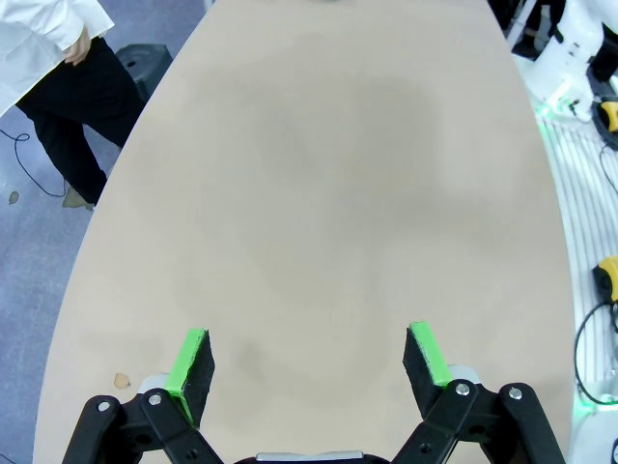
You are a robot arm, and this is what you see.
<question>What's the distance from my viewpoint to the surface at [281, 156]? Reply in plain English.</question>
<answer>It's about 16.2 inches away.</answer>
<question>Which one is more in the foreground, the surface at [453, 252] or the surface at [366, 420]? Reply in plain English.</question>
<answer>The surface at [366, 420], it seems.</answer>
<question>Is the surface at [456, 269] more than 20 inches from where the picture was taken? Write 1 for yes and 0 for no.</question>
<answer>0</answer>
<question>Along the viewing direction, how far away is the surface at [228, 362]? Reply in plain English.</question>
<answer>Estimated at 12.3 inches.</answer>
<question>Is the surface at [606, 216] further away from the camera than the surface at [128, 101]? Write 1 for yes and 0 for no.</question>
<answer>0</answer>
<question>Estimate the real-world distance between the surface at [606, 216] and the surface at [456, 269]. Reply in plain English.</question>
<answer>Best guess: 21.8 inches.</answer>
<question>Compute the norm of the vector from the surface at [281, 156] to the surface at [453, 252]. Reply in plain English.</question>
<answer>Around 9.0 inches, point to point.</answer>
